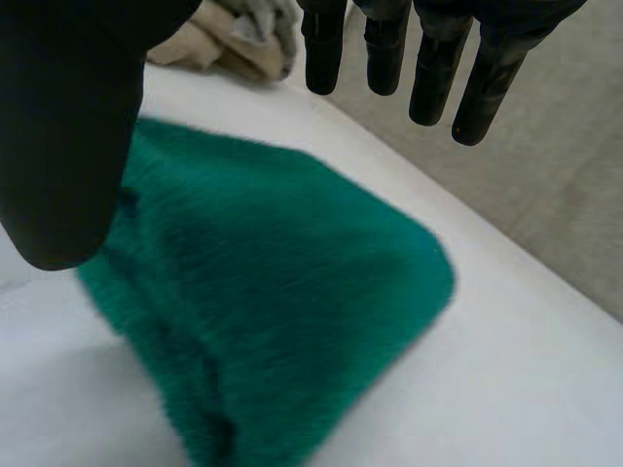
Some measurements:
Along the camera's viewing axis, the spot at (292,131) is 53 cm out.
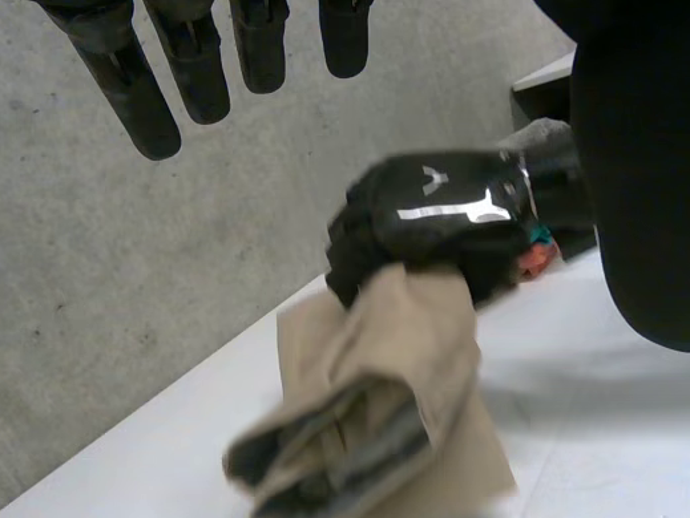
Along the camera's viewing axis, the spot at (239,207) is 85 cm out.
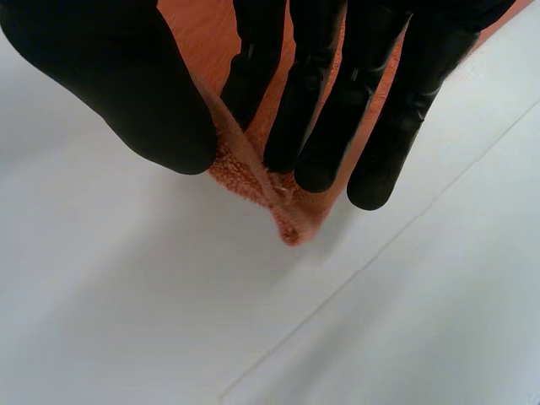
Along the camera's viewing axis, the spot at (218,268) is 20 cm out.
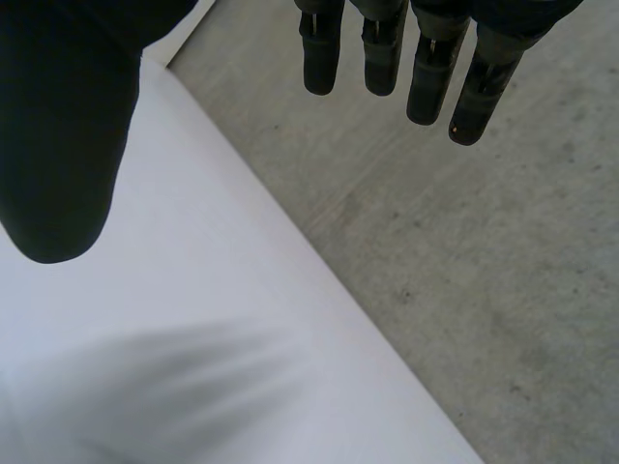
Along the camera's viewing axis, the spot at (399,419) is 45 cm out.
